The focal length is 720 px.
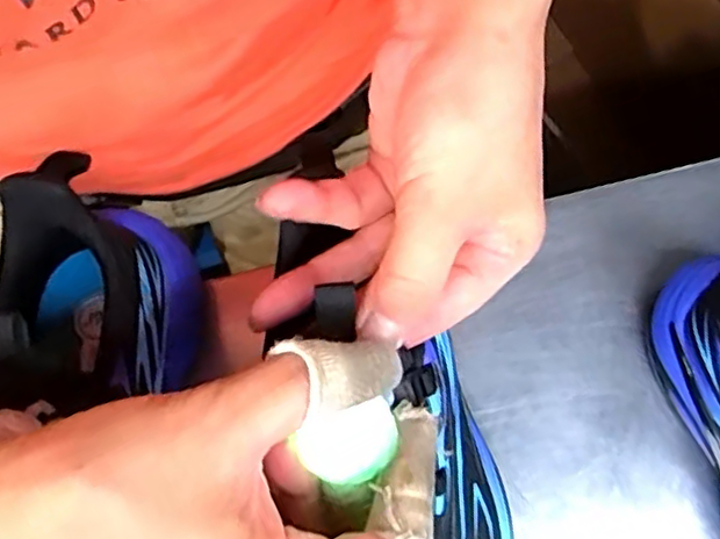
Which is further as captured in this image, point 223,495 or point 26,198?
point 26,198

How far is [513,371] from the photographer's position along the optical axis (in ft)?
1.087

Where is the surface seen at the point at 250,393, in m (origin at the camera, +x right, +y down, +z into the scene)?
(-0.028, 0.033, 0.197)

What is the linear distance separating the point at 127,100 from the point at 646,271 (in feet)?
0.790

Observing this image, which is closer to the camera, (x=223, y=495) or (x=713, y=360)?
(x=223, y=495)

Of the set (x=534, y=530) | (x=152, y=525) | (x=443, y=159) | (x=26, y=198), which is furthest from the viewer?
(x=534, y=530)

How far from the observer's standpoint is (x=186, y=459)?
0.187m

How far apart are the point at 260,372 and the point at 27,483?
0.194 feet

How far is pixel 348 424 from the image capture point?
22.7 centimetres

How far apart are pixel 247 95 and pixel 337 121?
2.11 inches

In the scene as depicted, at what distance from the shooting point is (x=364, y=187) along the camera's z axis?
252 millimetres

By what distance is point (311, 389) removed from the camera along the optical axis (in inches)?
7.90

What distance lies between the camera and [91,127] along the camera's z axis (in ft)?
0.952

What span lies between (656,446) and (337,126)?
0.216 meters

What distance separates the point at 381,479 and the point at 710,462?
0.171 metres

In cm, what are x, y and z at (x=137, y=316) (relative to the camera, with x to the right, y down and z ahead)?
(-8.4, 1.8, 28.9)

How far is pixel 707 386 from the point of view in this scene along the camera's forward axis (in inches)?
11.11

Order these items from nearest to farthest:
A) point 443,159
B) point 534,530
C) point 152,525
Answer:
point 152,525 < point 443,159 < point 534,530

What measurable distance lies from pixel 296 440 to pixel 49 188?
12.8cm

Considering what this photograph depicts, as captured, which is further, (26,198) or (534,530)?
(534,530)

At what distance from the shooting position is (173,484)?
0.184 m

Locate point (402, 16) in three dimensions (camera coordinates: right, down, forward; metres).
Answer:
(0.014, -0.081, 0.230)

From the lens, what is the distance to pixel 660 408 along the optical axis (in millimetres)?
320
